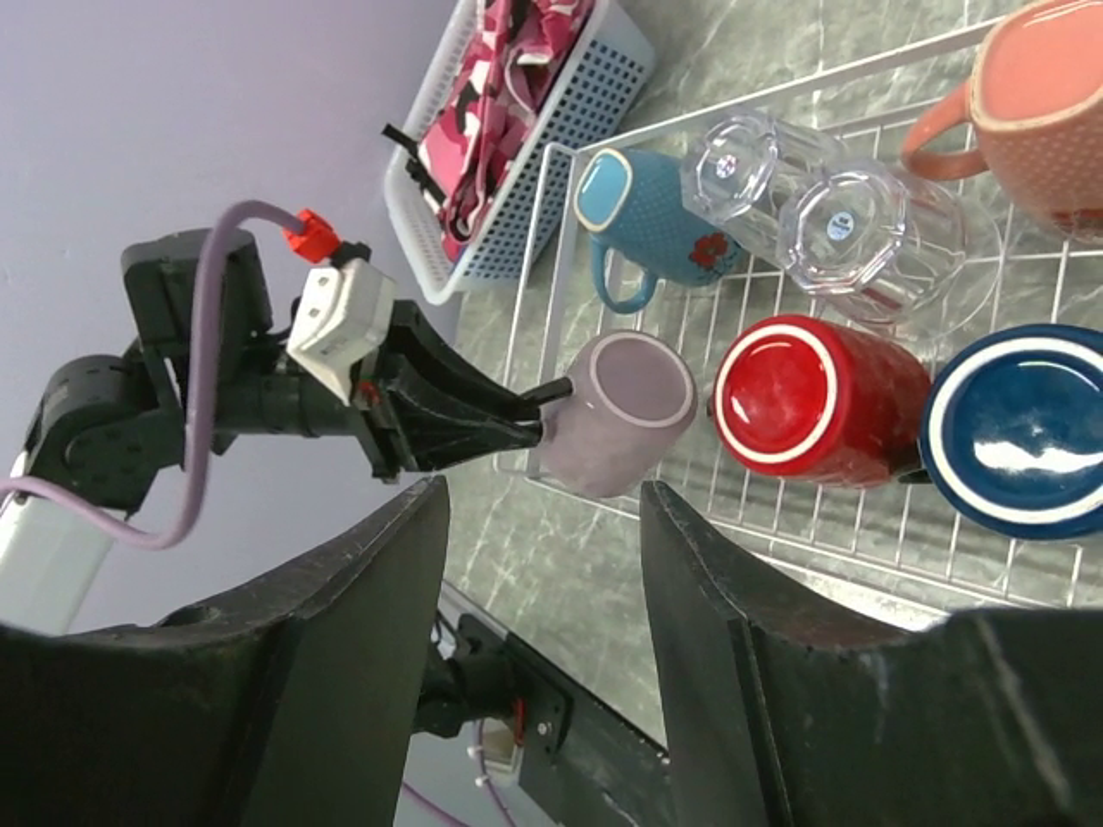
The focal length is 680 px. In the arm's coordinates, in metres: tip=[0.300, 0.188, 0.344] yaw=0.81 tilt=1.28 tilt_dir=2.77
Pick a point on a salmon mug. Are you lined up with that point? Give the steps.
Salmon mug: pixel (1031, 95)
Spot straight below the gripper: (1059, 530)
Gap right in the picture ≈ 0.057 m, ignoring height (the point only appears left of the landing spot because of the viewpoint)
Gap up in the picture ≈ 0.151 m
Picture right, in the arm's axes = (cos(yaw), sin(yaw)) = (cos(0.81), sin(0.81)) = (0.689, 0.724)
Picture up, in the arm's axes = (-sin(yaw), cos(yaw)) = (-0.724, 0.689)
Move = gap right × picture right + gap up × picture up = 0.057 × (0.689, 0.724) + 0.151 × (-0.724, 0.689) = (-0.070, 0.145) m
Target = tip + move = (0.300, 0.188) + (-0.070, 0.145) = (0.230, 0.333) m
Length of the move = √((-0.070)² + 0.145²) = 0.161 m
Lined up (within 0.02 m)? 0.161 ≥ 0.02, so no
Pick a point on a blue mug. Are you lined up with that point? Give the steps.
Blue mug: pixel (629, 207)
Spot straight below the gripper: (1059, 530)
Gap right in the picture ≈ -0.161 m
Gap up in the picture ≈ 0.202 m
Picture right, in the arm's axes = (cos(yaw), sin(yaw)) = (cos(0.81), sin(0.81)) = (0.689, 0.724)
Picture up, in the arm's axes = (-sin(yaw), cos(yaw)) = (-0.724, 0.689)
Move = gap right × picture right + gap up × picture up = -0.161 × (0.689, 0.724) + 0.202 × (-0.724, 0.689) = (-0.257, 0.023) m
Target = tip + move = (0.300, 0.188) + (-0.257, 0.023) = (0.043, 0.211) m
Length of the move = √((-0.257)² + 0.023²) = 0.258 m
Lined up (within 0.02 m)? 0.258 ≥ 0.02, so no
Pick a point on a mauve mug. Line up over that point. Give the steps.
Mauve mug: pixel (629, 409)
Spot straight below the gripper: (1059, 530)
Gap right in the picture ≈ -0.163 m
Gap up in the picture ≈ 0.073 m
Picture right, in the arm's axes = (cos(yaw), sin(yaw)) = (cos(0.81), sin(0.81)) = (0.689, 0.724)
Picture up, in the arm's axes = (-sin(yaw), cos(yaw)) = (-0.724, 0.689)
Move = gap right × picture right + gap up × picture up = -0.163 × (0.689, 0.724) + 0.073 × (-0.724, 0.689) = (-0.165, -0.068) m
Target = tip + move = (0.300, 0.188) + (-0.165, -0.068) = (0.135, 0.120) m
Length of the move = √((-0.165)² + (-0.068)²) = 0.178 m
Lined up to begin with (within 0.02 m)? 0.178 ≥ 0.02, so no
